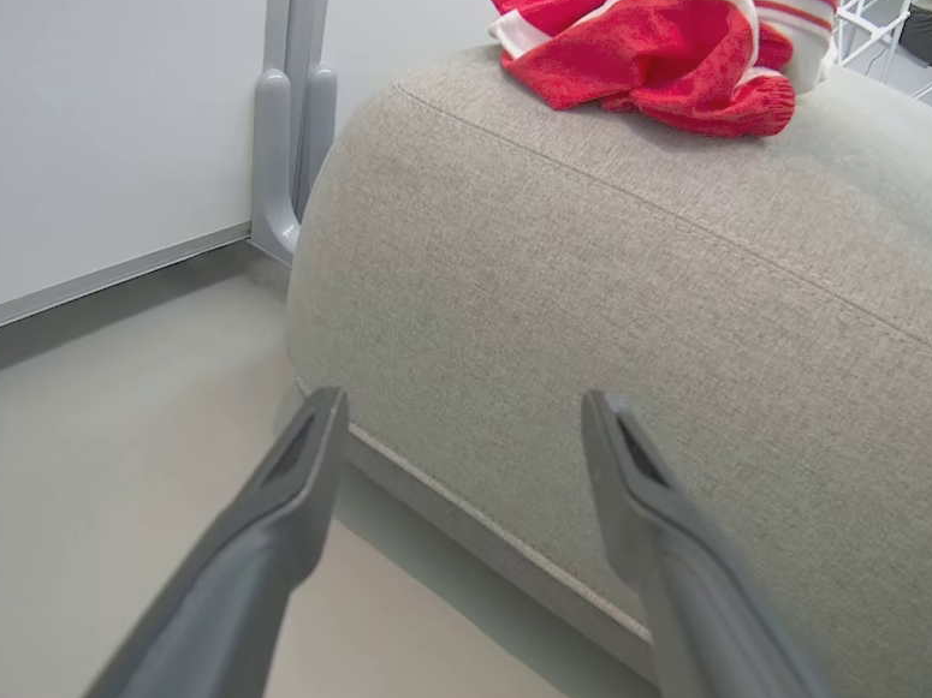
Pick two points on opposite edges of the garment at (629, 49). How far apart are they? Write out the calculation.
Real span ≈ 17.0 cm
Endpoints: (504, 49), (826, 49)
Span in pixels = 826 - 504 = 322 px
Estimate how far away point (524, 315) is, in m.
0.292
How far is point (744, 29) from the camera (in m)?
0.255
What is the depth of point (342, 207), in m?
0.341
